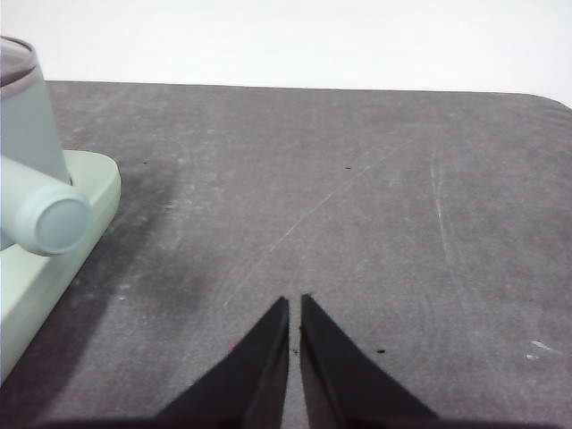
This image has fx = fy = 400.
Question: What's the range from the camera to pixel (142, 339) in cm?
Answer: 25.1

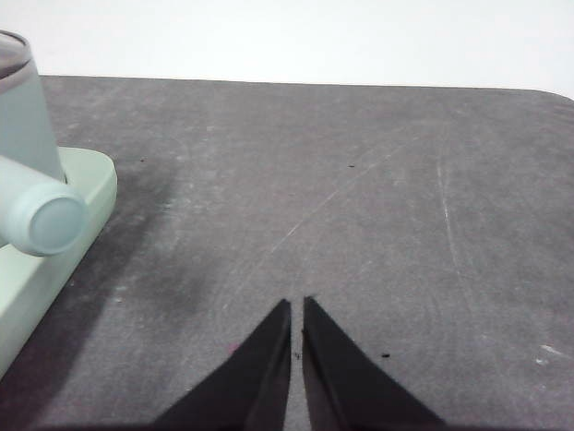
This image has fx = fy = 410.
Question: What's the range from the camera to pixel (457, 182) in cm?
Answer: 42.3

